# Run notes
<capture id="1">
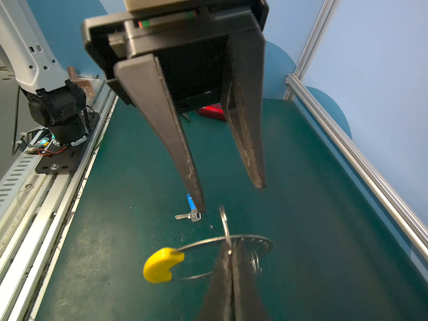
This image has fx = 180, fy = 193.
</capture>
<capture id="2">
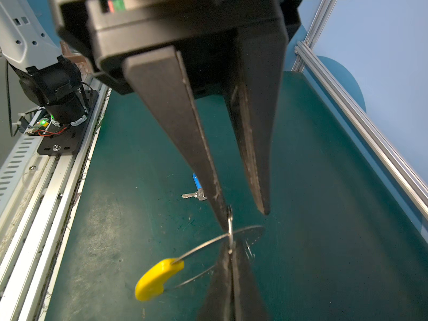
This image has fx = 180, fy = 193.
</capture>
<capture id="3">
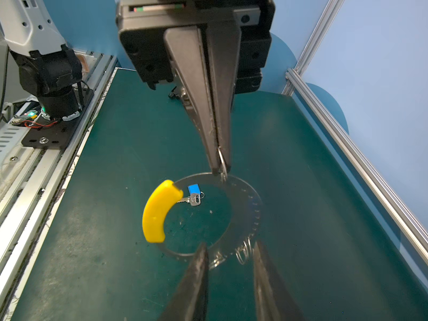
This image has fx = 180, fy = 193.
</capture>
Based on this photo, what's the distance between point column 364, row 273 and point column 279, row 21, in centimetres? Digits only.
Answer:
74.8
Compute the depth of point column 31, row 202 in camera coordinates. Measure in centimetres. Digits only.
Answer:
32.3
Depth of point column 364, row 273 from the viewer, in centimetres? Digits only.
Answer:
36.3
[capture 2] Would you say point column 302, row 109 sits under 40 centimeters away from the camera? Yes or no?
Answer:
no
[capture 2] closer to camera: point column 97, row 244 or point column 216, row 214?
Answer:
point column 216, row 214
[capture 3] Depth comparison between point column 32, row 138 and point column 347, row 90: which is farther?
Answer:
point column 347, row 90
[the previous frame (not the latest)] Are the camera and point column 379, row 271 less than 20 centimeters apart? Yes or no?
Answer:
no
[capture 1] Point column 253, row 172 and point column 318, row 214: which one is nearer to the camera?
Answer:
point column 253, row 172
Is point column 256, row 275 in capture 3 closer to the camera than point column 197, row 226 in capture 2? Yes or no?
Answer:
yes
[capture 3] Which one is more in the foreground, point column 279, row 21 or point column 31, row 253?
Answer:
point column 31, row 253
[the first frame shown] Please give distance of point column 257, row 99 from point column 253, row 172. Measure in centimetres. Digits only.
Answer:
3.9
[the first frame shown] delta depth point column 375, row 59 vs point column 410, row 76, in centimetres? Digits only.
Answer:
7.1
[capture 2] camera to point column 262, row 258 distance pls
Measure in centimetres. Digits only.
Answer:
33.4
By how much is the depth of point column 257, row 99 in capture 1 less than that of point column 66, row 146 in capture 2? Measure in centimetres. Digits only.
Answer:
31.2
